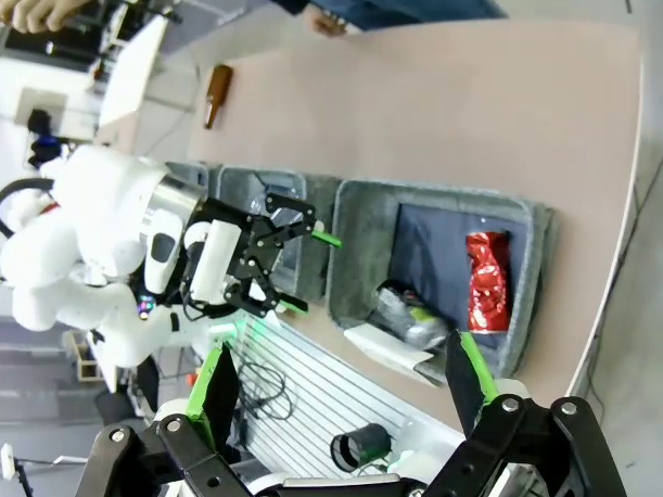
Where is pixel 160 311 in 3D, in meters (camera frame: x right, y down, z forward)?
(-0.488, 0.179, 1.040)

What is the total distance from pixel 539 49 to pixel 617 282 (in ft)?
2.990

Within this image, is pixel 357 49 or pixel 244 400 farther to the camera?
pixel 244 400

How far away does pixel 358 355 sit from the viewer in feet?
2.085

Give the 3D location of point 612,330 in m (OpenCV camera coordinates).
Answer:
(0.886, 0.253, 1.001)

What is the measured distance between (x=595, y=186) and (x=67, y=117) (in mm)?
5557

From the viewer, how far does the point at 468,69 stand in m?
0.525

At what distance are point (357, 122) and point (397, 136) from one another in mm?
97

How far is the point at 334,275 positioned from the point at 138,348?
2.356ft

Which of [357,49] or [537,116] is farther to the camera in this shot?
[357,49]

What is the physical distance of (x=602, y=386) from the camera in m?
0.993

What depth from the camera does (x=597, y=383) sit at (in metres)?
1.010

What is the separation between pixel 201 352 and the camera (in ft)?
3.681

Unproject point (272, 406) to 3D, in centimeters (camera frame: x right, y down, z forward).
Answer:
(-16.0, 43.1, 101.0)

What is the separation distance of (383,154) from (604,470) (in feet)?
1.963

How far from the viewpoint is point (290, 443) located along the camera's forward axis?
0.945m

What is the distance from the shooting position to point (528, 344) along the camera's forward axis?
441 millimetres

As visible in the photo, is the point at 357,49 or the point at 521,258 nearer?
the point at 521,258

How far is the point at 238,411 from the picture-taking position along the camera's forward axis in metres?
1.104

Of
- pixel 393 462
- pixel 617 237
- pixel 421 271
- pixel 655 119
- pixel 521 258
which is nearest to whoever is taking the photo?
pixel 617 237

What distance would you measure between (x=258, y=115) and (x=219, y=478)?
0.922 m

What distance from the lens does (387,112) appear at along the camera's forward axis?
625 millimetres

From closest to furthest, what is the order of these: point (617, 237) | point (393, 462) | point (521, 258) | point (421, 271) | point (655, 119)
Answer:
point (617, 237) → point (521, 258) → point (421, 271) → point (393, 462) → point (655, 119)
